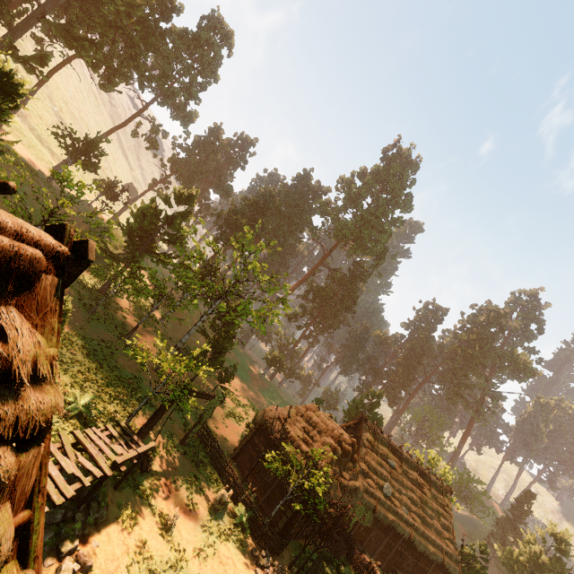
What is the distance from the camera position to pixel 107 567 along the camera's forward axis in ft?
27.9

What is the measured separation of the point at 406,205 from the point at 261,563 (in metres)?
58.7

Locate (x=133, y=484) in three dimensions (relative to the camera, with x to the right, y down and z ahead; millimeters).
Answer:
(-6415, 8247, 11969)

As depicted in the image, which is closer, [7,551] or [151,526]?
[7,551]

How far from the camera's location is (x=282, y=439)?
704 inches

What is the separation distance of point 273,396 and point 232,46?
52.1m

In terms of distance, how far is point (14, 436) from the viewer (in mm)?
3303

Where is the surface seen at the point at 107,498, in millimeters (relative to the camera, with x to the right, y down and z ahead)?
(-6104, 7170, 9742)

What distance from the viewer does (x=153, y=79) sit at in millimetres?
34406

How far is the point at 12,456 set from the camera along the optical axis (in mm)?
3082

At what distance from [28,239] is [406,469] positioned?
3133 cm

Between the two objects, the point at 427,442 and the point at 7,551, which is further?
the point at 427,442

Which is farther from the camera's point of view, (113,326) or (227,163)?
(227,163)

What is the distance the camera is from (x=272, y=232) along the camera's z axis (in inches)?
2426

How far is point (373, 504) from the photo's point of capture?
21.6 metres

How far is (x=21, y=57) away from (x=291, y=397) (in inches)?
2301

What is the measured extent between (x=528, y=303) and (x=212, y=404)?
81903 mm

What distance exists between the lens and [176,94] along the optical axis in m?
35.9

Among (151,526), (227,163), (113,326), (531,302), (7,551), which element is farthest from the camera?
(531,302)

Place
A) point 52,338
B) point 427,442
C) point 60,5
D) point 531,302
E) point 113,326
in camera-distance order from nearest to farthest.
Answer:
point 52,338 → point 113,326 → point 60,5 → point 427,442 → point 531,302

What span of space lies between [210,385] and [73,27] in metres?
35.6

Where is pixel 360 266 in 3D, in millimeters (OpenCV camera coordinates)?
(14945, -4076, 57969)

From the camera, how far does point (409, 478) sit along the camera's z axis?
84.2 feet
